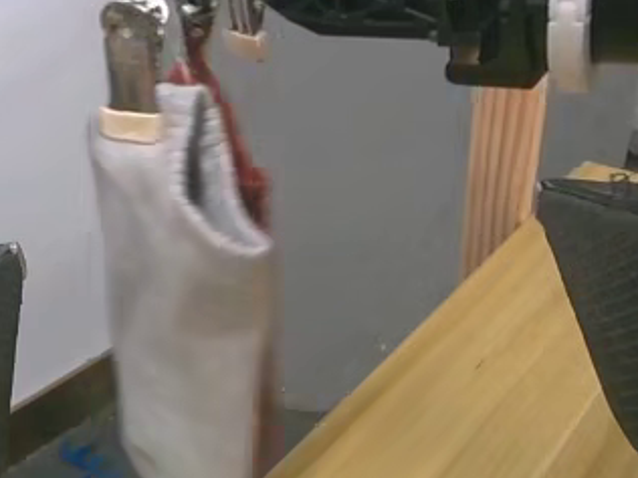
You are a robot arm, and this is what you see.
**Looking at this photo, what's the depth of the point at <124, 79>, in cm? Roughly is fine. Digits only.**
25

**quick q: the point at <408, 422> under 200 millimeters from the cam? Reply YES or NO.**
NO

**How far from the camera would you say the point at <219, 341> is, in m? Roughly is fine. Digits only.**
0.29

